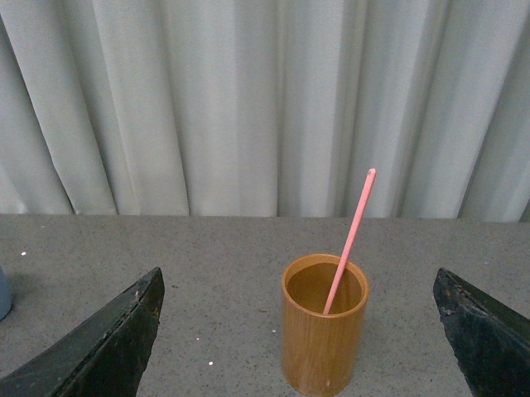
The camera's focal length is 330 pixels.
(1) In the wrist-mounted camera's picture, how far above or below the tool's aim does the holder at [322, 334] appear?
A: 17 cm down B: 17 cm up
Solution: A
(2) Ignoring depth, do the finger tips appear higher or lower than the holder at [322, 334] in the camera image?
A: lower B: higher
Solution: B
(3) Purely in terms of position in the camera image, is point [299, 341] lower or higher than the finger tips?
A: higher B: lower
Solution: B
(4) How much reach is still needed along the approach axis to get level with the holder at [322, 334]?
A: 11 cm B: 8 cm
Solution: A
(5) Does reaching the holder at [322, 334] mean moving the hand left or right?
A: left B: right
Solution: B
